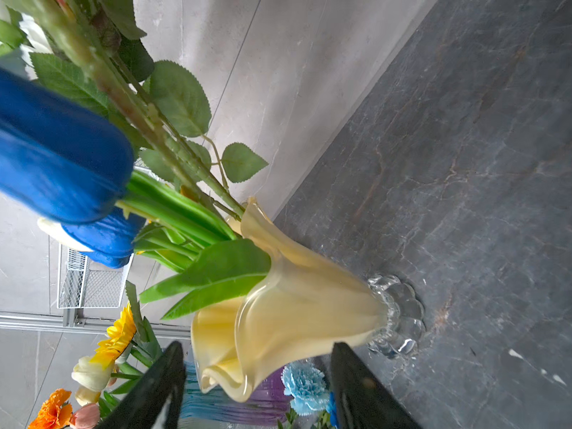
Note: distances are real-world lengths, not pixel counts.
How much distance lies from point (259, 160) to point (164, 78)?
3.81 inches

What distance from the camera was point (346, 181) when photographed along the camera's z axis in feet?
1.428

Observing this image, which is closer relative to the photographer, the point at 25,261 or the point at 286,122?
the point at 286,122

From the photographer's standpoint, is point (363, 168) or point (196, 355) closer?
point (196, 355)

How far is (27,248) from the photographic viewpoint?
1.722 ft

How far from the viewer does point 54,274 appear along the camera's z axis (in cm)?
60.6

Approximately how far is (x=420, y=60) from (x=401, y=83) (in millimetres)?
33

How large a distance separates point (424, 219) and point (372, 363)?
0.179 m

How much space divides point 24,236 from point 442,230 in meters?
0.819

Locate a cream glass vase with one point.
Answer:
(302, 308)

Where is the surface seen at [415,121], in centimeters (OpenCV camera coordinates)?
(17.8, -12.1, 35.6)

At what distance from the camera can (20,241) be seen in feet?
1.664

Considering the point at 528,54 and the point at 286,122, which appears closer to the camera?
the point at 528,54

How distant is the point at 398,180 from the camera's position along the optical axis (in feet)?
1.163

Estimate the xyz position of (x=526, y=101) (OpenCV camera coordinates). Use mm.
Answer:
(234, -104, 264)

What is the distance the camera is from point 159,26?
0.333 m

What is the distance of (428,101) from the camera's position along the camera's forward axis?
347 mm

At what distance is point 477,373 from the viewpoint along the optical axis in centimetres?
23.9
